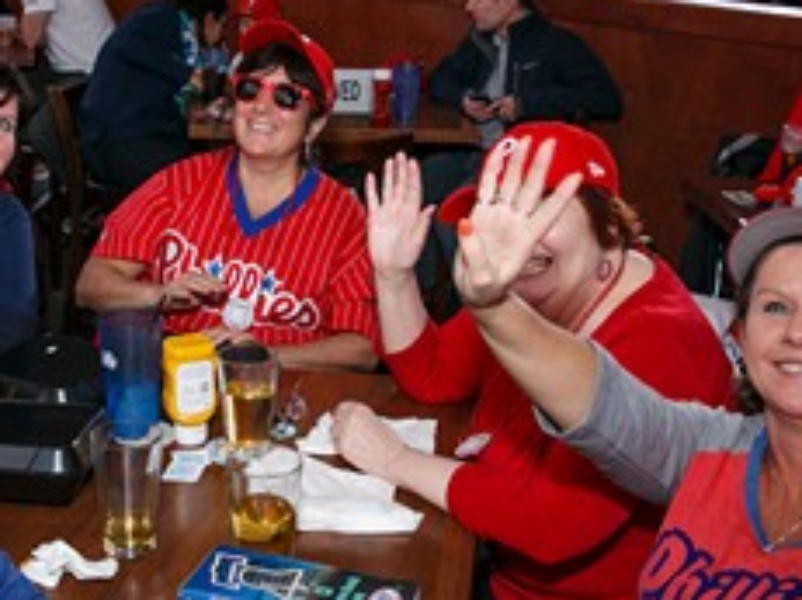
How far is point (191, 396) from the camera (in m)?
2.32
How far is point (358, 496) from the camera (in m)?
2.12
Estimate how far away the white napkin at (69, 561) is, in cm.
196.5
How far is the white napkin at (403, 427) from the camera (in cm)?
240.2
